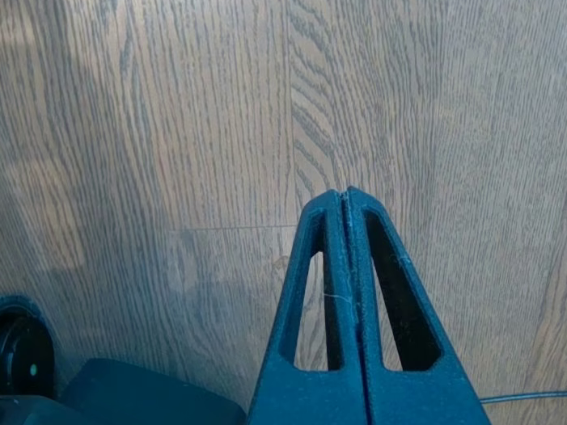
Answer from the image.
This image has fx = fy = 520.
The distance between the lens and the surface at (216, 78) is 44.1 centimetres.
Of the surface at (490, 372) and the surface at (272, 5), the more distant from the viewpoint is the surface at (490, 372).
The z-distance from the camera to the surface at (558, 265) is 49.5 centimetres.
The surface at (95, 351) sits 57.5 centimetres from the camera.
In camera coordinates, the surface at (147, 203) has a depth of 49.5 centimetres.
The vector from the surface at (490, 372) to the surface at (216, 78) has a length of 42.0 centimetres.
Measured point to point, the surface at (558, 265) and the surface at (565, 291) are 3.3 centimetres apart.
